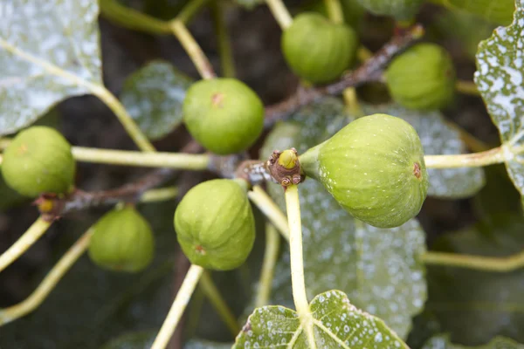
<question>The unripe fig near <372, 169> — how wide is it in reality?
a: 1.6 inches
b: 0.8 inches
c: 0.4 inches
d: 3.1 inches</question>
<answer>a: 1.6 inches</answer>
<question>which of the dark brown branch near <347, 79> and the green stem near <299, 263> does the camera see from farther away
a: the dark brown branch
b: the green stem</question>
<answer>a: the dark brown branch</answer>
